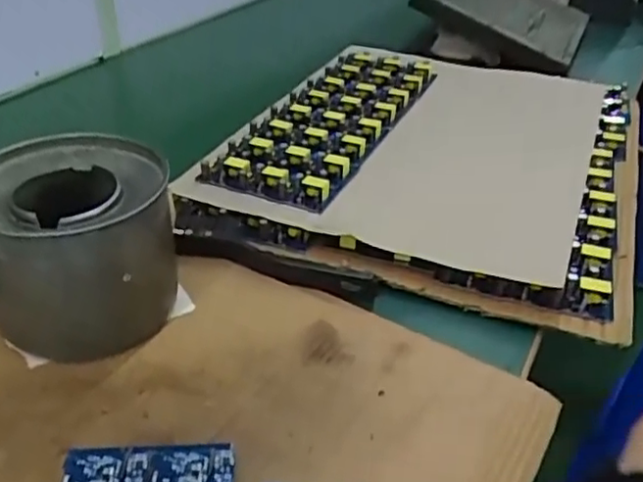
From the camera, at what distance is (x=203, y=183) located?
612 mm

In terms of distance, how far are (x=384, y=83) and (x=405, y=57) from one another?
0.119 meters

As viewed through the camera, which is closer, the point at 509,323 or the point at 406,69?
the point at 509,323

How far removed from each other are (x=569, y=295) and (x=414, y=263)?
0.403 feet

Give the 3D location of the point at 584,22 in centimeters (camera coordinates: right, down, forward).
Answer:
(47.6, -39.7, 118.1)

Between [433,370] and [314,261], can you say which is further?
[314,261]

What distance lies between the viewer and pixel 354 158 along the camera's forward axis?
64.7cm

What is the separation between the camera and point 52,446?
38.3cm

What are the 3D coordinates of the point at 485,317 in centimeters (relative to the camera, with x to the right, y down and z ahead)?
(12.7, 6.0, 50.1)

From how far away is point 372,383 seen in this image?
1.425ft

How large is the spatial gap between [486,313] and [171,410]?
0.822ft

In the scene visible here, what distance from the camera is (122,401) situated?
0.416 metres

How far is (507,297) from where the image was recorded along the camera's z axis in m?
0.512

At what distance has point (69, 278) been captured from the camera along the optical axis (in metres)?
0.400

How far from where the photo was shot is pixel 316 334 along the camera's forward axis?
0.464 m

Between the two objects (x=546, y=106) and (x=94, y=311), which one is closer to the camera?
(x=94, y=311)

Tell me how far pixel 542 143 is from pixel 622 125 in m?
0.192

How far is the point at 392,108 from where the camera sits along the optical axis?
0.756 m

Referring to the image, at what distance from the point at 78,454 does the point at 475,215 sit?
0.877m

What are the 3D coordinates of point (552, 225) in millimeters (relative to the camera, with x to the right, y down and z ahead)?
(421, -28, 1186)

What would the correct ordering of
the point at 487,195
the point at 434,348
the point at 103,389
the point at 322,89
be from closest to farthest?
the point at 103,389
the point at 434,348
the point at 322,89
the point at 487,195

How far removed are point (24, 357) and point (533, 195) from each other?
0.891 meters

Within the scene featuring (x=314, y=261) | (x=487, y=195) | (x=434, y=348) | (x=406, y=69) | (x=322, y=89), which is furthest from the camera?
(x=487, y=195)
